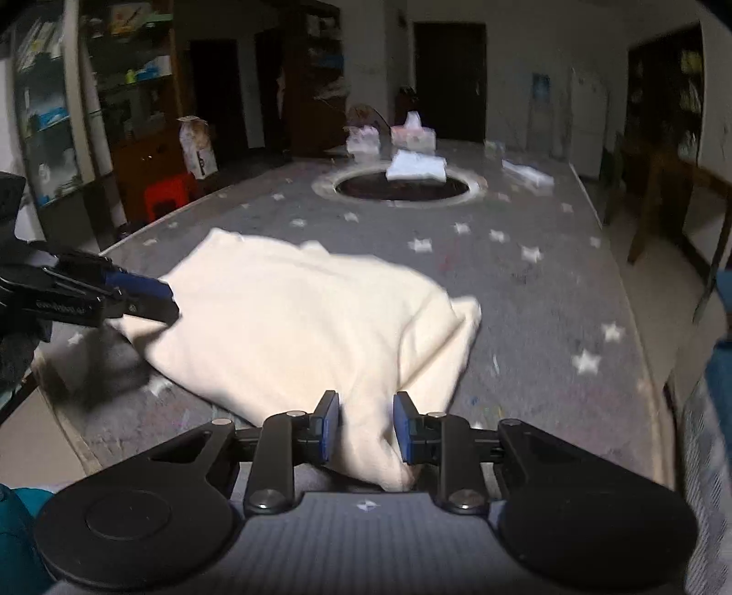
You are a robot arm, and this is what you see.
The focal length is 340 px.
What distance is the garment at (298, 321) from the camera at? Roughly is fine.
0.21 m.
Tell me if pixel (108, 173) is nearer to the camera than 1 m.
No.
Find the distance between pixel (481, 175) and the camera. Roughly is fine.
0.63 m.
Depth check: which is nearer the camera, pixel (287, 68) or pixel (585, 383)?
Pixel (585, 383).
In this image, is pixel (135, 192) over 0.9 m away from the camera?
Yes.
